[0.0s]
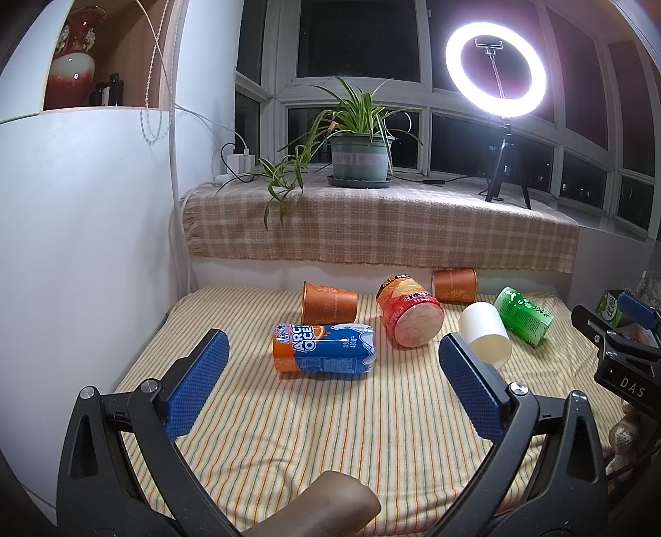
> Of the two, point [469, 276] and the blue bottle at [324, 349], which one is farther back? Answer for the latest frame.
Point [469, 276]
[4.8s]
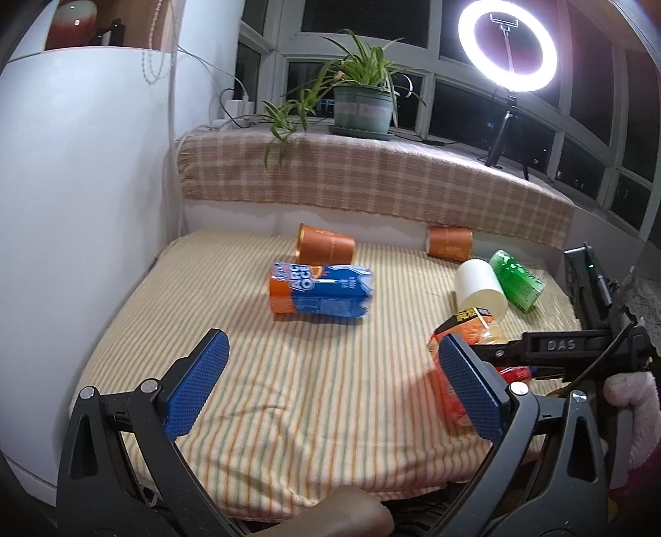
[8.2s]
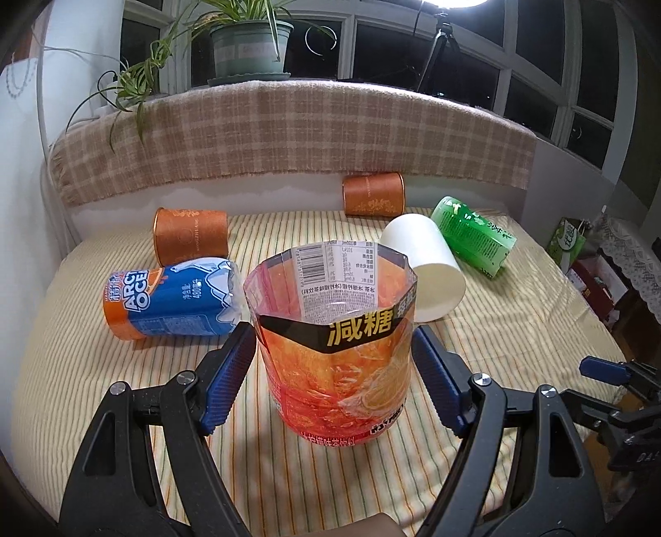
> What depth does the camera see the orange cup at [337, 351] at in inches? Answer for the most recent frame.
3.3 inches
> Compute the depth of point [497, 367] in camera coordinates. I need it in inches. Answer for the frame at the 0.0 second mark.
10.7 inches
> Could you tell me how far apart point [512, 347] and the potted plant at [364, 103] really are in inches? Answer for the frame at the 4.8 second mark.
19.0 inches
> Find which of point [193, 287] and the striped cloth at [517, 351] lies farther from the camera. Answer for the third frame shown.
The striped cloth at [517, 351]
